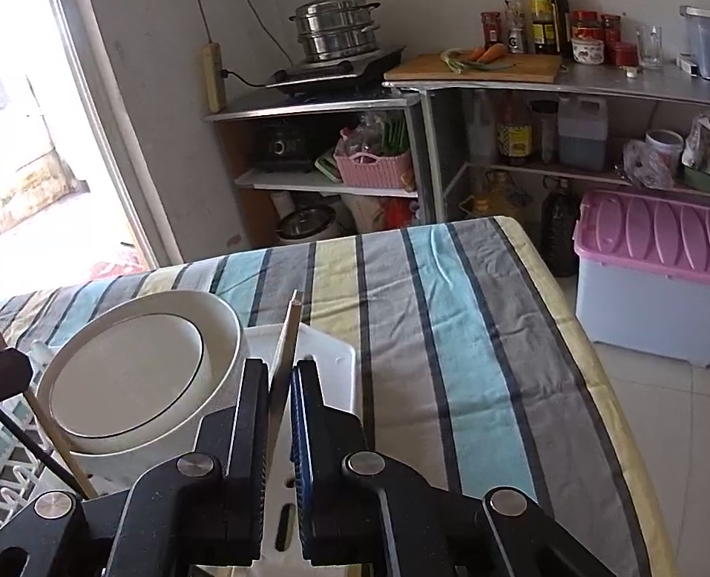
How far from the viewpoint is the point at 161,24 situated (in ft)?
3.760

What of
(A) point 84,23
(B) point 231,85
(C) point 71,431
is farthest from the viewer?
(B) point 231,85

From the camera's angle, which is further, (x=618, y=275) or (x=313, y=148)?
(x=313, y=148)

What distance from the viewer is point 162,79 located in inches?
47.68

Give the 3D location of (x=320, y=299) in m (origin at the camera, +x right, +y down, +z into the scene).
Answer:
(-0.033, 0.010, 0.430)

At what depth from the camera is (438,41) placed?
1.356 meters

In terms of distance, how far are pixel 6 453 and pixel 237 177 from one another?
138.9 cm

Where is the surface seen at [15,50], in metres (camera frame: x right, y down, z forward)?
(-2.124, -1.539, 2.031)

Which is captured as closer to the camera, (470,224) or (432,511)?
(432,511)

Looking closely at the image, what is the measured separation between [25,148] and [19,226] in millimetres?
543

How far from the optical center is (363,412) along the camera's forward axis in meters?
0.316

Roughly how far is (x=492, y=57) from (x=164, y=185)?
1050 mm

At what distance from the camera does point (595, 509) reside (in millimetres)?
220

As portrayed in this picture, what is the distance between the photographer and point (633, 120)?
1.170m

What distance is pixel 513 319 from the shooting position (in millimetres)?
363

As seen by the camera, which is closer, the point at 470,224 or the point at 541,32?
the point at 470,224

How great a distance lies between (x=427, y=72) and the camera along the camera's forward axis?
1027 millimetres

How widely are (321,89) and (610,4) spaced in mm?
948

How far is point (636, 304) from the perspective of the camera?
1.041m

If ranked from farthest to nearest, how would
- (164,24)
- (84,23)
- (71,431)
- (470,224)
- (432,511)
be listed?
(164,24) > (84,23) > (470,224) > (71,431) > (432,511)

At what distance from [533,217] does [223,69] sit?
115.6cm

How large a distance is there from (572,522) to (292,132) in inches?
56.33

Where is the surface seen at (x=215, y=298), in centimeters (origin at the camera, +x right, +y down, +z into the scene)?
(-9.8, 0.7, 31.3)
